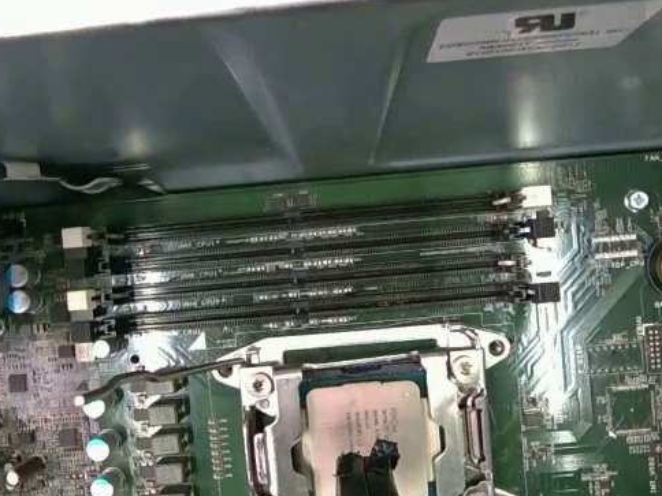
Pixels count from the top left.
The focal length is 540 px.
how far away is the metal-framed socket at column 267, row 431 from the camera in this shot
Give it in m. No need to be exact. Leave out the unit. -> 0.18
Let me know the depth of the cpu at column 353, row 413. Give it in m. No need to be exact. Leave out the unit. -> 0.18
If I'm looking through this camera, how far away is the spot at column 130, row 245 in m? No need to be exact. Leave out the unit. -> 0.19
